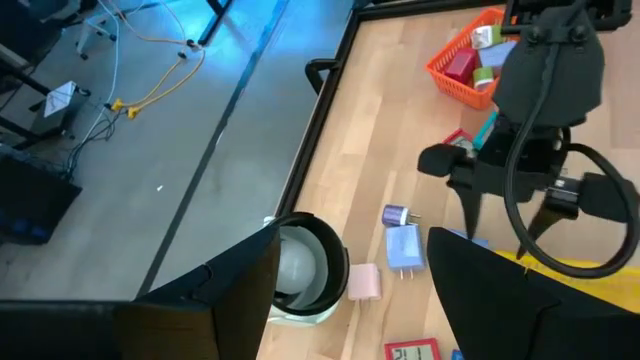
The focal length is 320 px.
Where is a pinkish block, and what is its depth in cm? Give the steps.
Position in the image: (364, 282)
Opposite edges: (364, 264), (364, 299)
Size in pixels = 299 - 264 = 35 px
True size ≈ 4.5 cm
Depth = focal length × true size / size in pixels = 320 × 4.5 / 35 = 41.1 cm
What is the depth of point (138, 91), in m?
2.719
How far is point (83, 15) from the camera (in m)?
3.881
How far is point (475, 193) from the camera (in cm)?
33.7
